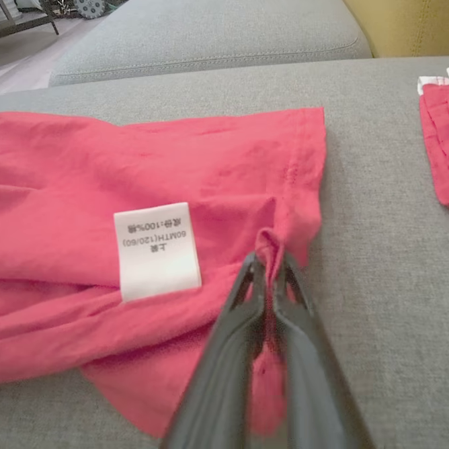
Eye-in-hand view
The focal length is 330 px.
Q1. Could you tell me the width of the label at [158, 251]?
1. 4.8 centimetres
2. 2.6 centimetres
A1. 2.

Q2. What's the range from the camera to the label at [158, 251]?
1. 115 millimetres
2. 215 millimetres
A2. 1.

